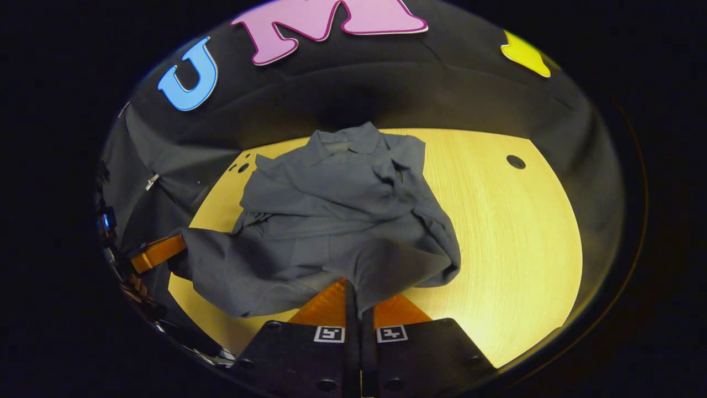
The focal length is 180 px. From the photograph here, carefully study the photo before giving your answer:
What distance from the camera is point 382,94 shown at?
0.333 metres

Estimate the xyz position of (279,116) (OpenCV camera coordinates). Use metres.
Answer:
(-0.223, -0.292, 0.434)

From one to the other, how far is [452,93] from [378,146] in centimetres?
24.4

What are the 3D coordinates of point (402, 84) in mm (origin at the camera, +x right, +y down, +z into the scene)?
(104, -292, 293)

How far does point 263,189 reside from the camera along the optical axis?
351 millimetres

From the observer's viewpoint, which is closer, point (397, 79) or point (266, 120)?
point (397, 79)

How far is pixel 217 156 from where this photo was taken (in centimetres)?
64.4

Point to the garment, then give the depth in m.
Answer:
[342,221], 0.290 m

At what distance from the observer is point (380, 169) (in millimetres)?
351

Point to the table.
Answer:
(508,237)

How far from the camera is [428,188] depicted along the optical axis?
0.967ft

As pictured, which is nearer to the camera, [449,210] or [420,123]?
[449,210]

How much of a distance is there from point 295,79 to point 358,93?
6.12 inches

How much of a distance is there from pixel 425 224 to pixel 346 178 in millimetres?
189

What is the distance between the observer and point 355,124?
452 mm

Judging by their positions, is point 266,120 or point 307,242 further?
point 266,120

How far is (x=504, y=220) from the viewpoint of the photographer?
0.223 m

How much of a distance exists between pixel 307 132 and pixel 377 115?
0.234m

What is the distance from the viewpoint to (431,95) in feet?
0.998
